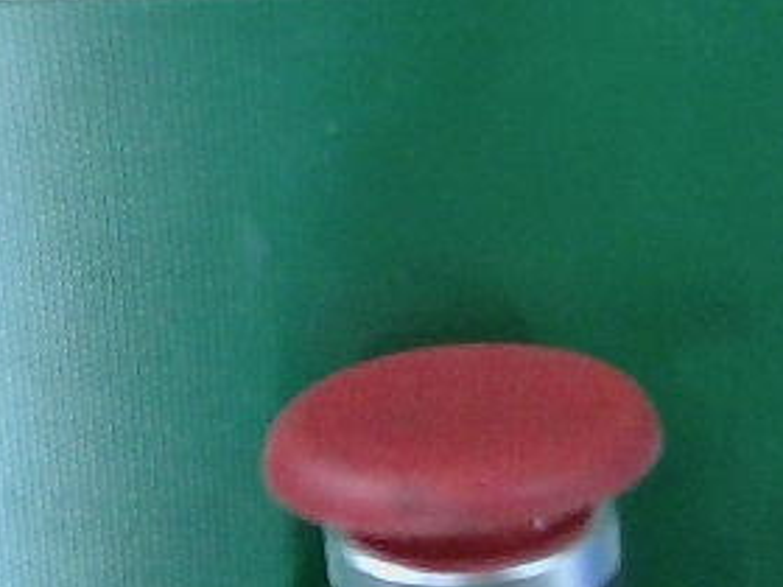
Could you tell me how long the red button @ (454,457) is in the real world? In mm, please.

40 mm

